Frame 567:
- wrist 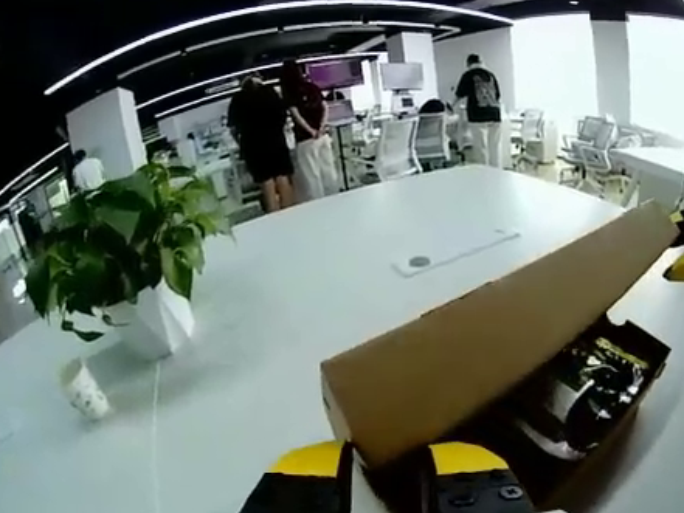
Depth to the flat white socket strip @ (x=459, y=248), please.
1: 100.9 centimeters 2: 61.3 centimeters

2

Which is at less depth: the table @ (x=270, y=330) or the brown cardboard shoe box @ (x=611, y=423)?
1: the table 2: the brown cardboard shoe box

2

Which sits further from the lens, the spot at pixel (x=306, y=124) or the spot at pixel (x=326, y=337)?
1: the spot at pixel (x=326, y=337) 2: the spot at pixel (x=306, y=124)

2

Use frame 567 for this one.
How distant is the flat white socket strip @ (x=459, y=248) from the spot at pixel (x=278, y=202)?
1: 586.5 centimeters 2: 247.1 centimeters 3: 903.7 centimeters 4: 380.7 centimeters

2

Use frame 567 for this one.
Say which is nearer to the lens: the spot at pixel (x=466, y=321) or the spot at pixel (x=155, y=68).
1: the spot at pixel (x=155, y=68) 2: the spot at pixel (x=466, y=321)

2

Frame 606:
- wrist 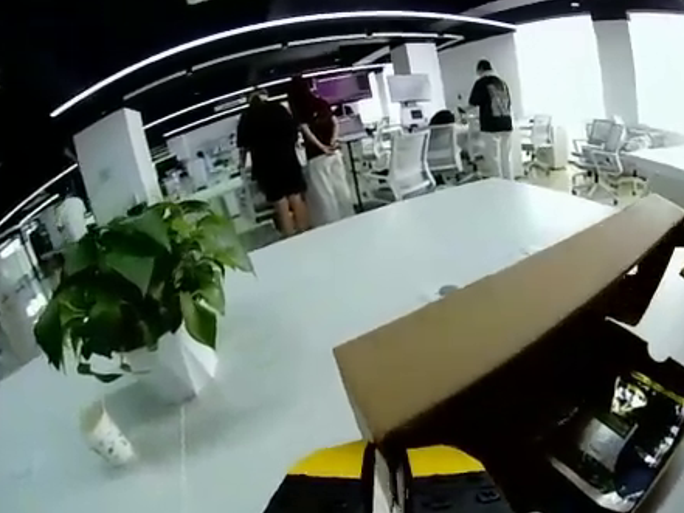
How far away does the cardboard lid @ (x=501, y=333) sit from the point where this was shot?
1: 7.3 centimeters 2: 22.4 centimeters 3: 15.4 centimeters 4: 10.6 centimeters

4

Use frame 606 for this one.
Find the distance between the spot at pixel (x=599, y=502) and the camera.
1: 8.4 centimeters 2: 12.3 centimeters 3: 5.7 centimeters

2

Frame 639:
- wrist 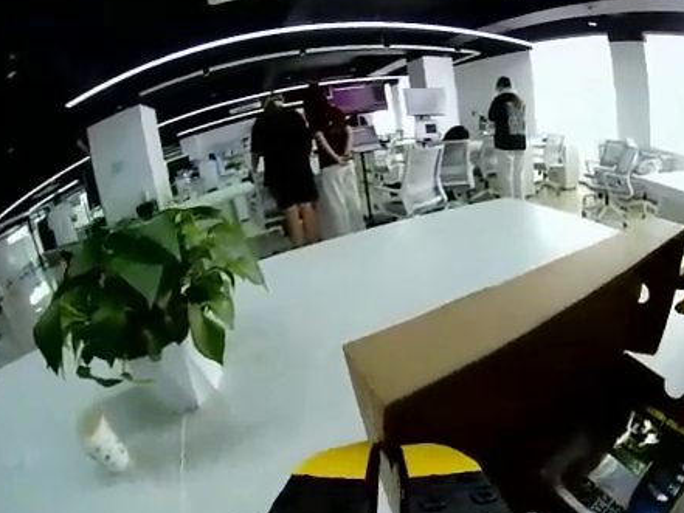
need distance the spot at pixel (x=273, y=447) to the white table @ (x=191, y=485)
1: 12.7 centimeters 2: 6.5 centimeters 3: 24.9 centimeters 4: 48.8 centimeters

1

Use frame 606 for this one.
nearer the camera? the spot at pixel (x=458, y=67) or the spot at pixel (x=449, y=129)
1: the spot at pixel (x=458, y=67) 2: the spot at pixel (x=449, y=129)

2

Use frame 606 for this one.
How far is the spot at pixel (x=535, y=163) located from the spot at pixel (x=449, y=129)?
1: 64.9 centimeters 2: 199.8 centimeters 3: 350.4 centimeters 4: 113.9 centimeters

2

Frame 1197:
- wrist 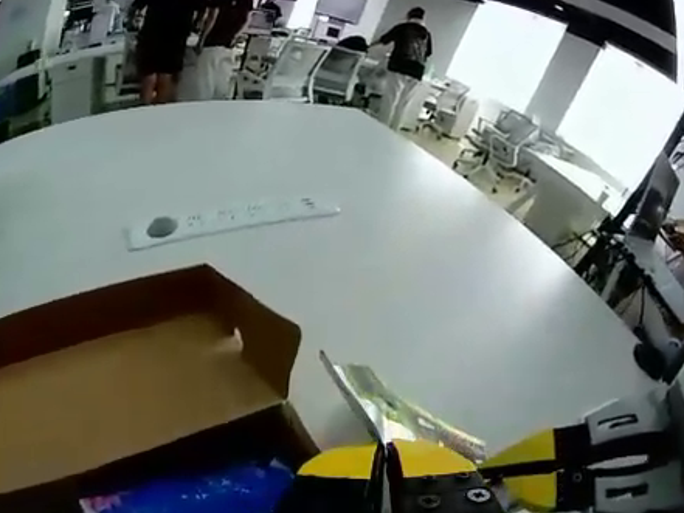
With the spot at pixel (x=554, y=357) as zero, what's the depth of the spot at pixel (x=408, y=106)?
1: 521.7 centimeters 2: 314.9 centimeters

2

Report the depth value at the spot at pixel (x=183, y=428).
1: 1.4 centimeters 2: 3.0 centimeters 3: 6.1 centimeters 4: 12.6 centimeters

4

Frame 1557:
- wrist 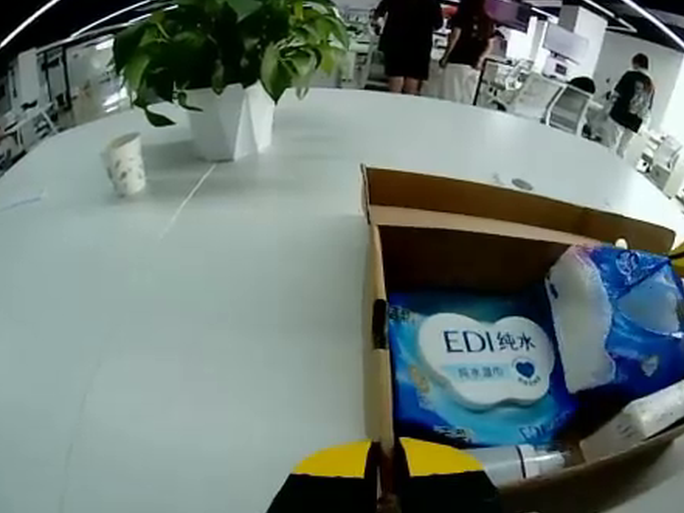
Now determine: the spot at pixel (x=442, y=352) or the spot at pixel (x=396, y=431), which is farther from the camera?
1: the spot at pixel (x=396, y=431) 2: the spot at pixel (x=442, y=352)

2

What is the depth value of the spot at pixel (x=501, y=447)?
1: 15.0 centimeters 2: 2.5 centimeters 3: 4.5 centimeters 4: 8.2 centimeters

1

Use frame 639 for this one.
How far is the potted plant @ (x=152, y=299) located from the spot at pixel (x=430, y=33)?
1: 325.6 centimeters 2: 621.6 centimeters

2

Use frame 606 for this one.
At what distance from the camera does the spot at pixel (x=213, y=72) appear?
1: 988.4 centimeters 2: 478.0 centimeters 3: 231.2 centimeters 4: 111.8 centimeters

2

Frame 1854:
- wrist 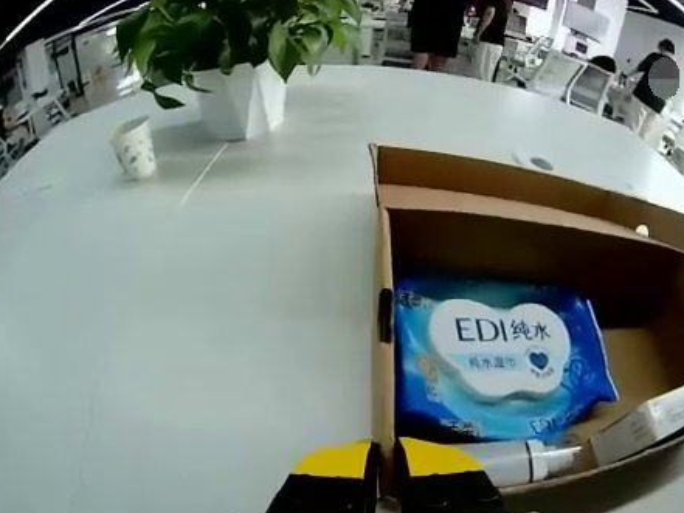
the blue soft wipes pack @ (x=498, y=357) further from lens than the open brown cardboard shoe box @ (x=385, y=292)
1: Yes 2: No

1

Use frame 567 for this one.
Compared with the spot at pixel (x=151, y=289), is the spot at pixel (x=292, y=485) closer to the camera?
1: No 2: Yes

2

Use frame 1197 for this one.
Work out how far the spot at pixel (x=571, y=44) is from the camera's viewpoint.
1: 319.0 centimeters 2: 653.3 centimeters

1

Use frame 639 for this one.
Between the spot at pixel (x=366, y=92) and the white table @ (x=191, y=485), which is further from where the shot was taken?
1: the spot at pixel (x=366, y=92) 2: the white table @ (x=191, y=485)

1

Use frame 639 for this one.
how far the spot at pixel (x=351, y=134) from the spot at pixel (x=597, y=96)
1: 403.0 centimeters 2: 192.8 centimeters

1

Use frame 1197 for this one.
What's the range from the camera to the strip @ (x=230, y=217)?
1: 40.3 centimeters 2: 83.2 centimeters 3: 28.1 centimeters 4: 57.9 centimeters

1

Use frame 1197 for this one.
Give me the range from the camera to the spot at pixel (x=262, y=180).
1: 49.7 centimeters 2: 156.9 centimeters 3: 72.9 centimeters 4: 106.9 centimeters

1

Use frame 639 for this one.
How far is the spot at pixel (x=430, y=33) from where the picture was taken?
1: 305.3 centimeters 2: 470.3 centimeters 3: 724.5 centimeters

2

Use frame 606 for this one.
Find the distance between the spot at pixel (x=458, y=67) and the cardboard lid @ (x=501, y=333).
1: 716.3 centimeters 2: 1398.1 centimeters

1

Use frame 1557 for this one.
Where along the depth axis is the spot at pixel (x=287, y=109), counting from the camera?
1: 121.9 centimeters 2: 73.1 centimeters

2

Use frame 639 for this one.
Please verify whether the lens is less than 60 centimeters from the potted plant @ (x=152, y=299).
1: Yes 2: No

1

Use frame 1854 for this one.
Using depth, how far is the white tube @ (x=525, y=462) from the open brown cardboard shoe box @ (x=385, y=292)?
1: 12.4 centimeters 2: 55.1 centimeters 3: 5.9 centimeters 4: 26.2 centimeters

1

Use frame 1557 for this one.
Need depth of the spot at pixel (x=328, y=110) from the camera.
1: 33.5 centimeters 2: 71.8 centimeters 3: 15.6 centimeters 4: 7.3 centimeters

2

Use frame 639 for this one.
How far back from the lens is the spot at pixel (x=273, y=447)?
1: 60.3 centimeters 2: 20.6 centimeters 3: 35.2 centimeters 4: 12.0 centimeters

3

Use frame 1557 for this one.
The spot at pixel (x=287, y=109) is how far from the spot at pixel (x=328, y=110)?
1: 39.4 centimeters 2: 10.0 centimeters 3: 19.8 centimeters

2

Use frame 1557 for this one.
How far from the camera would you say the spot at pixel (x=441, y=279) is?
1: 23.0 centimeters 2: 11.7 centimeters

1

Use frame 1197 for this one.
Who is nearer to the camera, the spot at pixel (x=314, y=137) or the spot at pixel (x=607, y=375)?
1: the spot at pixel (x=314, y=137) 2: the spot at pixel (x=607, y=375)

2

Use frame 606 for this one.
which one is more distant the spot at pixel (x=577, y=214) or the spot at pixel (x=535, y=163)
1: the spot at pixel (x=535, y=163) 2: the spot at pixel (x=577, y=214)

1

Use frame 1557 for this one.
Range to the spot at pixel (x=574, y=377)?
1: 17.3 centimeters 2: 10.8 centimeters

1

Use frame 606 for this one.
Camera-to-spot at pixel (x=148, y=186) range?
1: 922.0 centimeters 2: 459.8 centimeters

2

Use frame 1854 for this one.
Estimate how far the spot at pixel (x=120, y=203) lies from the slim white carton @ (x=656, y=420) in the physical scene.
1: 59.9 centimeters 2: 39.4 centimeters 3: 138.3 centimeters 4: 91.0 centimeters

1

